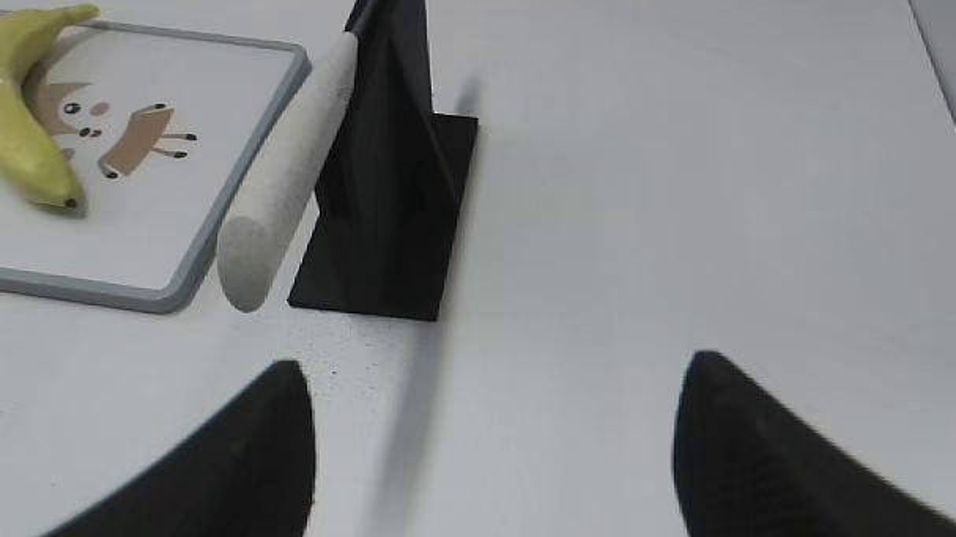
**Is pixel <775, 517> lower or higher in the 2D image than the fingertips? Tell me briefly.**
In the 2D image, pixel <775, 517> appears lower than the fingertips.

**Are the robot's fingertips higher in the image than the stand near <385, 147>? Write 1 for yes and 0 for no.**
0.

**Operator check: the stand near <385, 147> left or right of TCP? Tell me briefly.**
The stand near <385, 147> is positioned to the gripper's left.

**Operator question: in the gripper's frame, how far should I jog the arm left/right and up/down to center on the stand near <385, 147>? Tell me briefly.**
Go 5.1 cm to the left and 3.3 cm down.

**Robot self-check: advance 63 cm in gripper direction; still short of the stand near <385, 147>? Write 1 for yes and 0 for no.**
0

